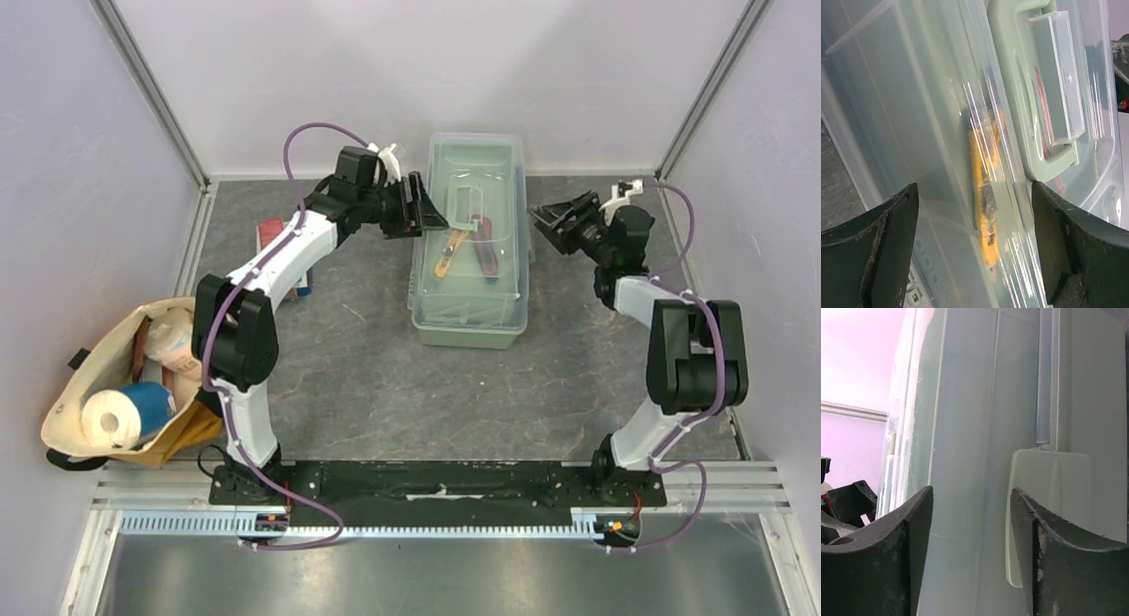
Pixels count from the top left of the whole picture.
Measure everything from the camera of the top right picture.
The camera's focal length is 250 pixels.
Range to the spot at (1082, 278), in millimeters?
74 millimeters from the camera.
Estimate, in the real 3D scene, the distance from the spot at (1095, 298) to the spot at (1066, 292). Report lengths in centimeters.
2.0 centimeters or so.
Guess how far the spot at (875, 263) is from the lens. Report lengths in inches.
Roughly 3.3 inches.
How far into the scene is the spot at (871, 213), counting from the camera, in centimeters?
It's about 9.6 centimeters away.
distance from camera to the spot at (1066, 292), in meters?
I'd estimate 0.087 meters.
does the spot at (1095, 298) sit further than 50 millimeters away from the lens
yes
